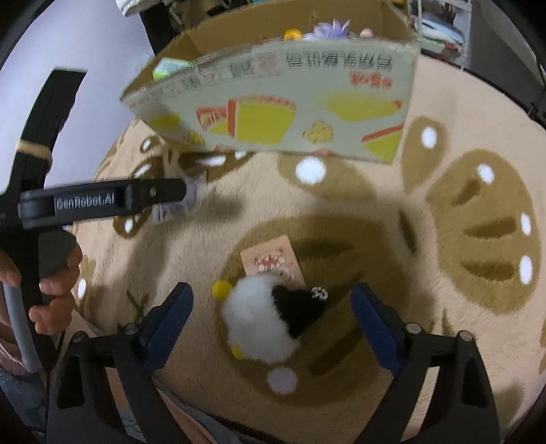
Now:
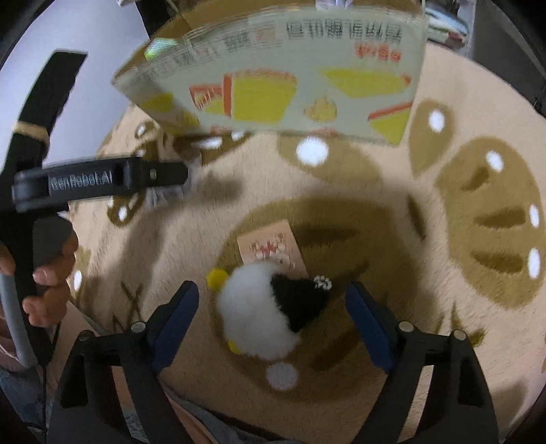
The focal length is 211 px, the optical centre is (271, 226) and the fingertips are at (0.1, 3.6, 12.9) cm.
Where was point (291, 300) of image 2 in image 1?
[291, 309]
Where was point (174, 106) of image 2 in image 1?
[180, 125]
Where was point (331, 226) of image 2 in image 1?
[328, 241]
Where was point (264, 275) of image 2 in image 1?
[266, 286]
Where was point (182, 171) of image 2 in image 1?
[181, 190]
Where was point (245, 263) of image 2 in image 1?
[248, 275]
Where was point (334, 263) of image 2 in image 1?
[330, 275]
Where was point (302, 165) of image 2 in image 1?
[301, 184]
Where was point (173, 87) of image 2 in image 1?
[180, 108]
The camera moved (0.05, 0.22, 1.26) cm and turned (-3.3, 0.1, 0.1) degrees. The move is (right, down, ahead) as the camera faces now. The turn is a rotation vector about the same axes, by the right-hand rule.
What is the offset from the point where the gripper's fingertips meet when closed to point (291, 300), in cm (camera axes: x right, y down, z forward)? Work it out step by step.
Same point in image 1: (291, 309)
Lens distortion: small
Without the rotation = (291, 309) rotated by (3.3, -0.1, -0.1) degrees = (290, 295)
Disparity in y = 295 - 300 = -5 px, too small to triangulate
Depth ~ 10.7 cm
Right of the camera = (x - centre x) * depth / focal length = (291 - 271) * 10.7 / 211 = 1.0 cm
Down from the camera = (y - centre y) * depth / focal length = (300 - 226) * 10.7 / 211 = 3.8 cm
From the fingertips = (right, down, depth) - fingertips = (1.0, 3.8, 10.7) - (0.1, 3.6, 12.9) = (0.9, 0.2, -2.2) cm
Between the fingers? yes
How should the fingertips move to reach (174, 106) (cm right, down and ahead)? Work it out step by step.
Same point in image 1: (180, 125)
Lens distortion: too large to triangulate
Depth ~ 15.4 cm
Right of the camera ~ -8.9 cm
Down from the camera ~ -11.0 cm
From the fingertips = (right, down, depth) - fingertips = (-8.9, -11.0, 15.4) - (0.1, 3.6, 12.9) = (-9.0, -14.6, 2.5) cm
Between the fingers? no
